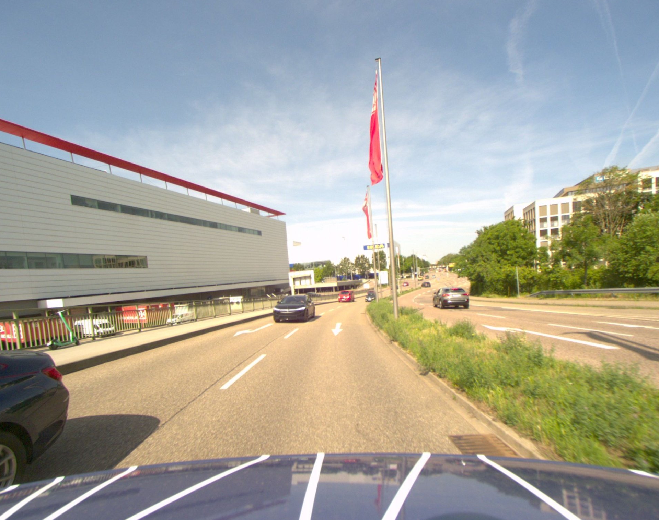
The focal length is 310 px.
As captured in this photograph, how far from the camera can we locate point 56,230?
155ft

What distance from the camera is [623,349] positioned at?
23.2 feet

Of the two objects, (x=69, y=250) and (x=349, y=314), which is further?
(x=69, y=250)

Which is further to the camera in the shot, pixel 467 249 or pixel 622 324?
pixel 467 249

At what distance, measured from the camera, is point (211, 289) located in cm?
7026

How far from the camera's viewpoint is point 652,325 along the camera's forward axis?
36.1ft

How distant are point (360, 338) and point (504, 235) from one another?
5054cm

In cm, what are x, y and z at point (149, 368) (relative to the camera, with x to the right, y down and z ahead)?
(-434, 260, 712)

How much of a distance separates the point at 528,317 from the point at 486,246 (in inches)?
1601

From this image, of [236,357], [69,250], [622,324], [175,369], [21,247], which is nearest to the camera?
[175,369]

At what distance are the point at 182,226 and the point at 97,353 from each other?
6914 cm

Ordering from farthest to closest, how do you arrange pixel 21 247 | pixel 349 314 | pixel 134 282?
pixel 134 282, pixel 21 247, pixel 349 314

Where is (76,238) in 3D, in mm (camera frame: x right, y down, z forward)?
(-40763, -3266, 49760)

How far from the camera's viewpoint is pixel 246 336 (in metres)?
12.5

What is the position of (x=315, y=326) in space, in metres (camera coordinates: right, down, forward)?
(-0.74, 3.41, 15.42)

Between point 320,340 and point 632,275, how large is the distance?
27.2m

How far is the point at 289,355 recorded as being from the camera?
8425 millimetres

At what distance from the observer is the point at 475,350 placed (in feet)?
22.4

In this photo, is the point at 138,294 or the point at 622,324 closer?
the point at 622,324

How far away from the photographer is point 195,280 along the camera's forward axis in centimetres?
7244

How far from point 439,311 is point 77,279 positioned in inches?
2165

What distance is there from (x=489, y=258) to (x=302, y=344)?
46.6 metres

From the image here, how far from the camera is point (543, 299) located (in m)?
29.5
